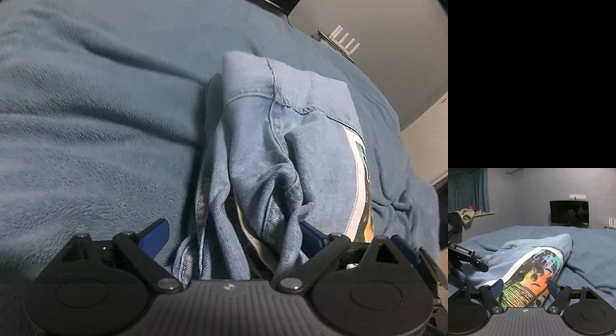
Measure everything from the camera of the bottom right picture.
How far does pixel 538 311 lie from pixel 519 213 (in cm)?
293.9

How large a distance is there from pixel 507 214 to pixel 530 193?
86.4cm

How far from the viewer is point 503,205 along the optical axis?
239.1 centimetres

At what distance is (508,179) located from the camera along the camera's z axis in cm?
230.6

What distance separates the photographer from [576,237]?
0.67 m

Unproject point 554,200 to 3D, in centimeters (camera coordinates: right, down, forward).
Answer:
(53.3, -119.6, 196.4)

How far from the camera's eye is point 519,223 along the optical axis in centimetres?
283.3

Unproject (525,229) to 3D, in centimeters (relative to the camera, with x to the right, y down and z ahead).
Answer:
(-7.4, -26.0, 107.5)

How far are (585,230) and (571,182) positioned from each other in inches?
64.74

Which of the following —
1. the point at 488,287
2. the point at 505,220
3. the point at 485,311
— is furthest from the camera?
the point at 505,220

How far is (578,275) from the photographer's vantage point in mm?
296

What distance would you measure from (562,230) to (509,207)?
216.3 centimetres

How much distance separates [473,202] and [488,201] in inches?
20.71

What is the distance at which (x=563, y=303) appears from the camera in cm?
6.1

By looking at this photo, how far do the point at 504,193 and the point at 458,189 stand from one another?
54.16 inches

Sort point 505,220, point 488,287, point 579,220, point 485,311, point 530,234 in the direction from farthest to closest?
point 505,220, point 579,220, point 530,234, point 488,287, point 485,311

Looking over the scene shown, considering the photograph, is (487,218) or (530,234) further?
(487,218)

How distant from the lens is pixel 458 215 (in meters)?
1.45

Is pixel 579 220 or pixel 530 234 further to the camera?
pixel 579 220

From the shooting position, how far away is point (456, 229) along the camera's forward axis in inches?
55.43

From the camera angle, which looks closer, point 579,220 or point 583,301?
point 583,301

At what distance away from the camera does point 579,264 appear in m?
0.35

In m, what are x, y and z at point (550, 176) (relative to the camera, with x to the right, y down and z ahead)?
(0.494, -1.910, 1.830)
